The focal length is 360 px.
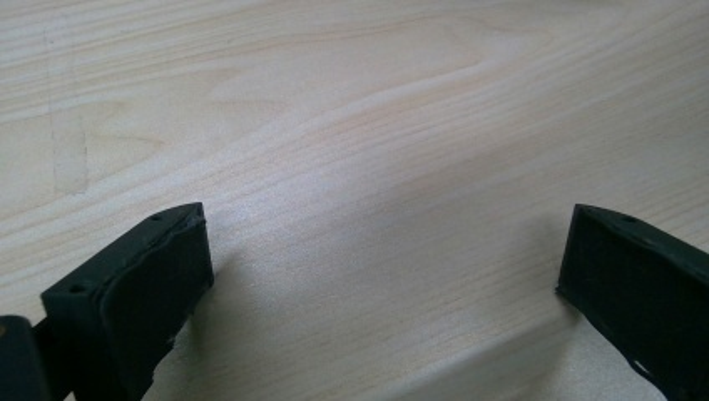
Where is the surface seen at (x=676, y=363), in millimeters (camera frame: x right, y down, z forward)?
(57, 29, 64)

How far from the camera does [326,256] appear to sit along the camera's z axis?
0.106 meters

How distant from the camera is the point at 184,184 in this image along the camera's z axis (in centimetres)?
11.5

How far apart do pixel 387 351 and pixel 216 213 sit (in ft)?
0.211

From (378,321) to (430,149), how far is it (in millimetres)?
58

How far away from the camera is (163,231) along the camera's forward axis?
0.072m

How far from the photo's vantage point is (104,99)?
0.128 meters

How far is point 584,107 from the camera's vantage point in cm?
12.8

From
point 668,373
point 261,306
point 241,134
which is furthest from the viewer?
point 241,134

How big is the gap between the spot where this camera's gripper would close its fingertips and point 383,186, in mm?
12

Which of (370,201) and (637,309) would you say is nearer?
(637,309)

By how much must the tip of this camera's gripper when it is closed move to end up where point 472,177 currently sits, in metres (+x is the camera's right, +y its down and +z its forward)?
(0.028, -0.015, 0.003)

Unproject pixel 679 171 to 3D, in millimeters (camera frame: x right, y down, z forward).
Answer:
(107, -10, 119)

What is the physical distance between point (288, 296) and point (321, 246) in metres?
0.017

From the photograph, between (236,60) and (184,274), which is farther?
(236,60)

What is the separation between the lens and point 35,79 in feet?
0.432

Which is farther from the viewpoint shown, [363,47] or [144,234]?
[363,47]

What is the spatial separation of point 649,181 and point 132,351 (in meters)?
0.148

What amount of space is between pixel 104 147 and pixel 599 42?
7.34 inches

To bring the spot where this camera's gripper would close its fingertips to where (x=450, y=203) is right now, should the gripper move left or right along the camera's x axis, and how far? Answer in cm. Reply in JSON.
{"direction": "right", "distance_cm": 2.0}

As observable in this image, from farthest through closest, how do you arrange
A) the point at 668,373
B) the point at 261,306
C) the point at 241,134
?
the point at 241,134, the point at 261,306, the point at 668,373

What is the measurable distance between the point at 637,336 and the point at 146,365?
0.307 ft

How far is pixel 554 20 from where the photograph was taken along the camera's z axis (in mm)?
146

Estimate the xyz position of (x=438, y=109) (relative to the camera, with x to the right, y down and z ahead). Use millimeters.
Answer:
(30, -32, 127)

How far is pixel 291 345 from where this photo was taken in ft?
0.316

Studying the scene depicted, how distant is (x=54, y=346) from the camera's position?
2.19 inches

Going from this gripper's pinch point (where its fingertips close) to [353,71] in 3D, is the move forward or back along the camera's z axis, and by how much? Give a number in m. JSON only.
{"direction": "forward", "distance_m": 0.021}
